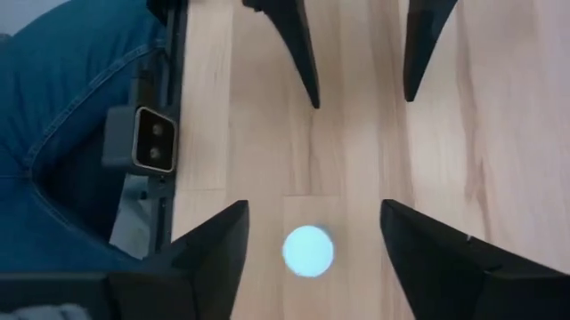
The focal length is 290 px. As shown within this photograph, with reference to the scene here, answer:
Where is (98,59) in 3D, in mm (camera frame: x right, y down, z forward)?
(-337, -184, 511)

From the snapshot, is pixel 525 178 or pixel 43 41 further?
pixel 43 41

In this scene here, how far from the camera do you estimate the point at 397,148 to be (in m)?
0.210

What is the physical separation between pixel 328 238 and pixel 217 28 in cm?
20.7

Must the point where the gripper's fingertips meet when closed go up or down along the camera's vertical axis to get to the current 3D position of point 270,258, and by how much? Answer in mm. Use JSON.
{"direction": "down", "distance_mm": 53}

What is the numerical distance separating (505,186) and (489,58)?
94mm

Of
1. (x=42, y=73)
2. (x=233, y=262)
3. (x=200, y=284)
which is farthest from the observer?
(x=42, y=73)

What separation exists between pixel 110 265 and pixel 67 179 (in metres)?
0.215

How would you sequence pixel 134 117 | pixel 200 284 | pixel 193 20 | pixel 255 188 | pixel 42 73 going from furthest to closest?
pixel 42 73
pixel 193 20
pixel 255 188
pixel 134 117
pixel 200 284

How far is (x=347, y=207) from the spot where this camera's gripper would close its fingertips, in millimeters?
107

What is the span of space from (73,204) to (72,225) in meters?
0.077

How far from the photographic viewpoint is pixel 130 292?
3.9 cm

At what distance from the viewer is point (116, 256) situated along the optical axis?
50.5cm

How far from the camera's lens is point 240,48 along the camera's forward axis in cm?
24.7

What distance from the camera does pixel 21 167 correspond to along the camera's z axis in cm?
52.5

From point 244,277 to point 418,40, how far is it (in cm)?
19.4

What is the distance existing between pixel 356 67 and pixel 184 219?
0.182 metres

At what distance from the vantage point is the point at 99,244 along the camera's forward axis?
512 mm

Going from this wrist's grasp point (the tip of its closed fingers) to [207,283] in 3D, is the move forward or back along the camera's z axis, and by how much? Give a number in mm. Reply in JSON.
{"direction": "back", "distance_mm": 44}

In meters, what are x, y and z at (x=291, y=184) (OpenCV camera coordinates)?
(0.004, 0.018, 0.219)

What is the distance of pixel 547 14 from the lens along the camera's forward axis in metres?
0.208

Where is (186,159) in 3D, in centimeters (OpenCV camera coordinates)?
(-8.3, -0.1, 23.8)

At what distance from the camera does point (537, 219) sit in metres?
0.187

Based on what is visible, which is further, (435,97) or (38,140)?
(38,140)

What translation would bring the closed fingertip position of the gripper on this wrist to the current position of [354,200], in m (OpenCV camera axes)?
(0.039, 0.010, 0.100)

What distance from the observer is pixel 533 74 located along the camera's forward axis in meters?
0.203

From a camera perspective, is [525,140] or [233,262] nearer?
[233,262]
